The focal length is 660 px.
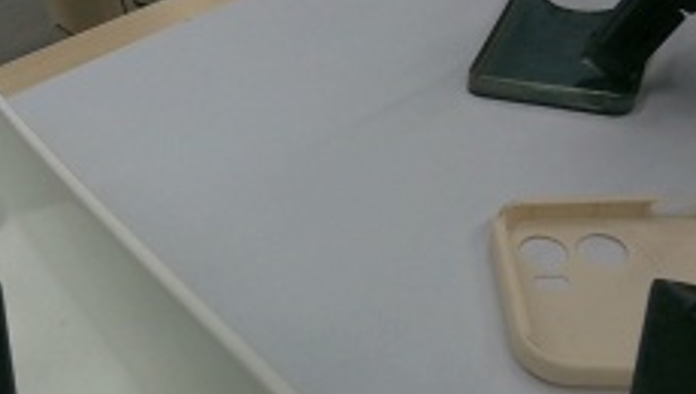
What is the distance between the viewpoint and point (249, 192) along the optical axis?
11.74 inches

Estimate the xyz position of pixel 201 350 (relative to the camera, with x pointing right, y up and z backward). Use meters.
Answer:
(-0.030, -0.031, -0.129)

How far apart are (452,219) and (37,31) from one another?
221.7cm

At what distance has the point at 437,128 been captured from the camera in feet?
1.091

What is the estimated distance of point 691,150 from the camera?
1.017 feet

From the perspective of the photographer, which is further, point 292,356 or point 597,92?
point 597,92

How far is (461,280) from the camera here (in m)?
0.251

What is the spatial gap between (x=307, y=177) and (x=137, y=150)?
3.69 inches

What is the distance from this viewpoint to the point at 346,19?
43.6 cm

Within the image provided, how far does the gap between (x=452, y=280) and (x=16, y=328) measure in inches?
6.53

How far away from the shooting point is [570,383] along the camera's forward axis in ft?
0.692

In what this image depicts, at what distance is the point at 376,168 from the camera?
0.309m

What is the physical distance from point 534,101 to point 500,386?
17.6cm

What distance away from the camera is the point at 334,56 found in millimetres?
398

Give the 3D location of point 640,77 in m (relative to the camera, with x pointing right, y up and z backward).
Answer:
(0.140, 0.057, -0.344)

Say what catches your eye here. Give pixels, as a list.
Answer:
- white bin (128, 350)

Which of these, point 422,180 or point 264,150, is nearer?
point 422,180

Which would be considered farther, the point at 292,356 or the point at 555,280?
the point at 555,280
